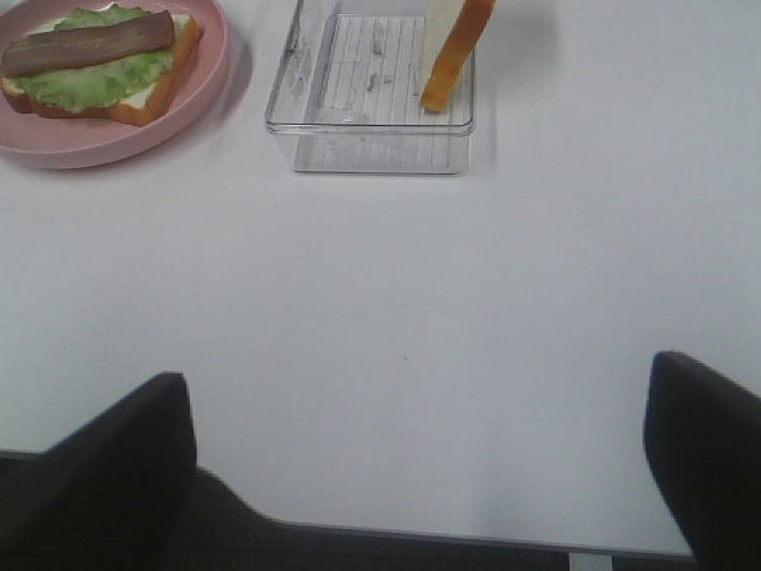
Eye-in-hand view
From the camera's point of view, which way should the gripper move to get away from the sandwich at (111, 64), right or left?
1. right
2. left
=> 1
If you stood in front of the camera facing into its lens, which hand would be on the side of the sandwich: left or right?
1. left
2. right
=> 2
Pulling the bacon strip to centre it in the picture: is the leading edge its right or left side?
1. left
2. right
=> 2
